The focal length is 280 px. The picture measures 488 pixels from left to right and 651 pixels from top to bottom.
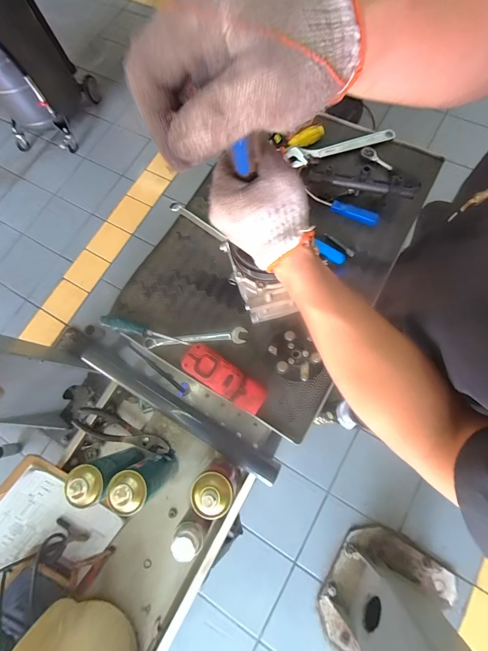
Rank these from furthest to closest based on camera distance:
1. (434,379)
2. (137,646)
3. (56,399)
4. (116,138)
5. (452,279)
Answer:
(116,138)
(56,399)
(137,646)
(452,279)
(434,379)

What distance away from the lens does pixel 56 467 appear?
542 mm

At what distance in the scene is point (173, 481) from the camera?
577 millimetres

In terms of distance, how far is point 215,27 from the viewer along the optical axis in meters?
0.15

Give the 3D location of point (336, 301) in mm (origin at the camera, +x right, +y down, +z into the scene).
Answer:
(92, -24, 280)

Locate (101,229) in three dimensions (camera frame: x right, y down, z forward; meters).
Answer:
(-0.825, -0.557, 1.629)

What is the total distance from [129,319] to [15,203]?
69.24 inches

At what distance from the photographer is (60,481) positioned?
20.52 inches

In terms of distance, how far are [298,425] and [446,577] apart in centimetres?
112.9

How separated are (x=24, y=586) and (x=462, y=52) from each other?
0.89m

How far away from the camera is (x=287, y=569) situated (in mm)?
1099

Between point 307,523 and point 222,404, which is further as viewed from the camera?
point 307,523

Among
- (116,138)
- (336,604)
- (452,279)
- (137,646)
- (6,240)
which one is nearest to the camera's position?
(452,279)

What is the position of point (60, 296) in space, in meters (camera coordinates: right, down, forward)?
(-1.001, -0.158, 1.540)

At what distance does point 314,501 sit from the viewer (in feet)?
3.88

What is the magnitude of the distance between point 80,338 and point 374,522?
1560 mm

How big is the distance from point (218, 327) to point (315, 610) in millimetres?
1259

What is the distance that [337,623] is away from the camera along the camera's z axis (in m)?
1.03

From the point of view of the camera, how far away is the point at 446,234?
0.30 m

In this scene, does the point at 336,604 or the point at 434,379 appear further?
the point at 336,604

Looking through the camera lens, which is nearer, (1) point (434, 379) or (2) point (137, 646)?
(1) point (434, 379)

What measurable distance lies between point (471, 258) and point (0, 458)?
173.8cm

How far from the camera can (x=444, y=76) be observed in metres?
0.23
